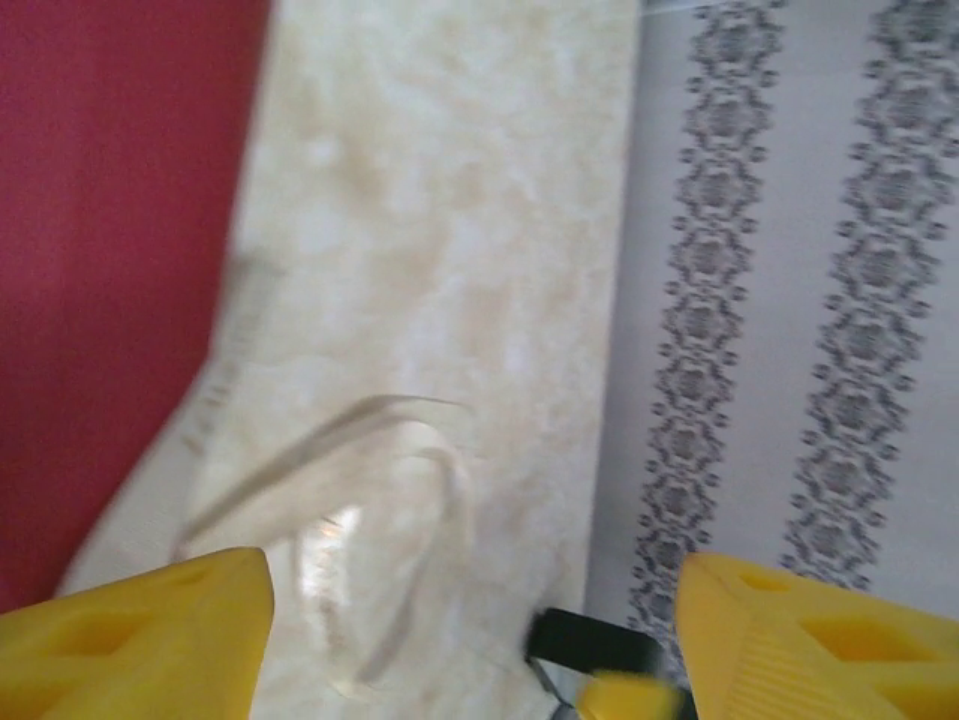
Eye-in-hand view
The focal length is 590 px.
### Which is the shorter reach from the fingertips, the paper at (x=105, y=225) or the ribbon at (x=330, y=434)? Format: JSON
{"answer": "paper"}

